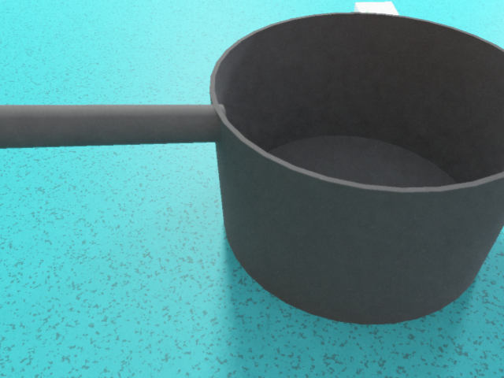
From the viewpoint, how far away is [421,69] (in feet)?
1.226

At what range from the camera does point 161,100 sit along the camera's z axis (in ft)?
1.607

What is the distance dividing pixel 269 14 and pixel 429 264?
0.474m

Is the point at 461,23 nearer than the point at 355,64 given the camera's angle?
No

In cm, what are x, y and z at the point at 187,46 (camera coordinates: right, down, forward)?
(-7.6, -16.9, 57.6)

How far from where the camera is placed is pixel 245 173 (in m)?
0.263

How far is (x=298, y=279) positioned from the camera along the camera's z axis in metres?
0.287

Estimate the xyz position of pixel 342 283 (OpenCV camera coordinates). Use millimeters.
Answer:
(51, 53, 273)

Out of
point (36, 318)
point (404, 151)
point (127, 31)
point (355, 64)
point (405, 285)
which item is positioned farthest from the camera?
point (127, 31)

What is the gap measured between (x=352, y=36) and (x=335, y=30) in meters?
0.015

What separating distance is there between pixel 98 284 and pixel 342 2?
0.525 m

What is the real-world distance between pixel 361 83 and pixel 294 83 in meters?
0.057

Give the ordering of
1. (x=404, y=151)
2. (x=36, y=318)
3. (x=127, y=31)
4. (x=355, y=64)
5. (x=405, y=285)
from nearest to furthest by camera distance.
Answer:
(x=405, y=285)
(x=36, y=318)
(x=355, y=64)
(x=404, y=151)
(x=127, y=31)

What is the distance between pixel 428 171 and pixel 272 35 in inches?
6.67

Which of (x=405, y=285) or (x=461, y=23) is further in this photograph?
(x=461, y=23)

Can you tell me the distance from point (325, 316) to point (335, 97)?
0.193 m

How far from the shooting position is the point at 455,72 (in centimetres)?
35.6

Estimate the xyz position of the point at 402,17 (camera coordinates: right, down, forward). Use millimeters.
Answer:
(112, -127, 358)

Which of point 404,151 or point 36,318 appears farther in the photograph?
point 404,151

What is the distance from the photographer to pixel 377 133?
0.427 m

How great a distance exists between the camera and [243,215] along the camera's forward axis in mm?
290

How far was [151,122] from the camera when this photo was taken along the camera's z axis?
0.844ft

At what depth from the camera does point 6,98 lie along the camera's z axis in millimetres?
495
